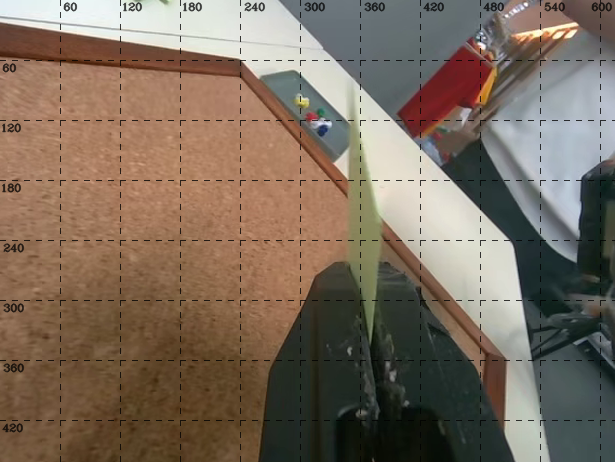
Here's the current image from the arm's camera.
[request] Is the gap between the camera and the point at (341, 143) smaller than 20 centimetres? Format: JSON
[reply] {"result": false}
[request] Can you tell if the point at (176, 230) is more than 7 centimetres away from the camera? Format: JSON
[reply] {"result": true}
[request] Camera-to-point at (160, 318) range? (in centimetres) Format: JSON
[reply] {"result_cm": 14}
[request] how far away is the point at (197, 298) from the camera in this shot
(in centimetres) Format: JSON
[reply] {"result_cm": 15}
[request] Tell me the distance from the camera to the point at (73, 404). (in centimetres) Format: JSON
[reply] {"result_cm": 11}
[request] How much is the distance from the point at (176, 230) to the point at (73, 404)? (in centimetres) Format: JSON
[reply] {"result_cm": 8}
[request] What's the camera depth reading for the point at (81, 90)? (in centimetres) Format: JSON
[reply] {"result_cm": 19}
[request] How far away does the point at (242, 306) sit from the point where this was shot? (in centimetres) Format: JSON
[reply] {"result_cm": 16}
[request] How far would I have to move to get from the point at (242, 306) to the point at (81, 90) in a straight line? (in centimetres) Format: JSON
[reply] {"result_cm": 12}
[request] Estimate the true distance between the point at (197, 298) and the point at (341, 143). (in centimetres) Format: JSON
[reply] {"result_cm": 25}
